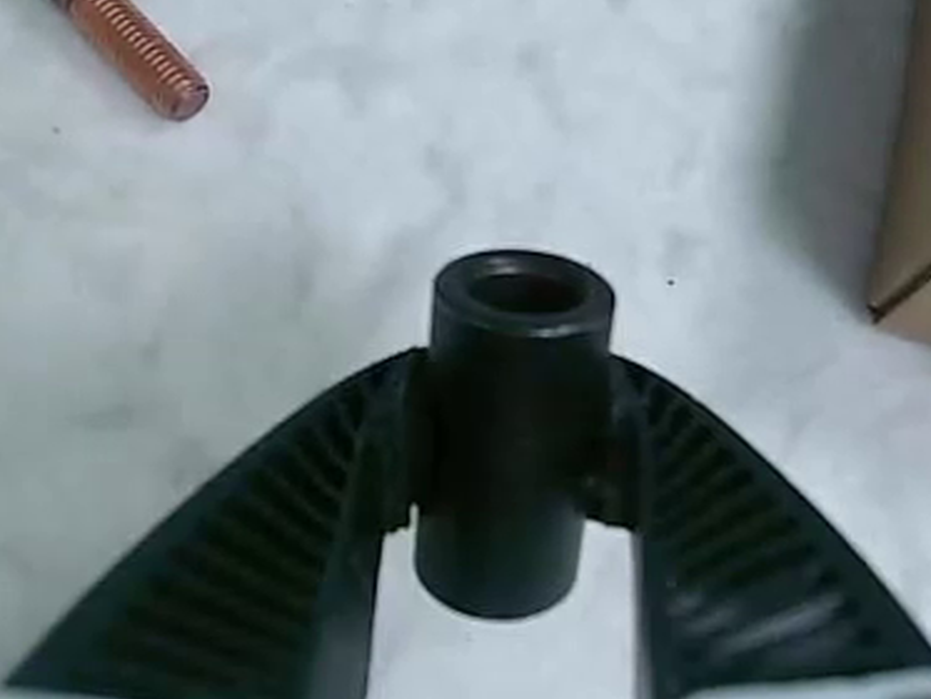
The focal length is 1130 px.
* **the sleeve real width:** 2.4 centimeters
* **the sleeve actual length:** 4.1 centimeters
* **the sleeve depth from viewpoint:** 12.2 centimeters
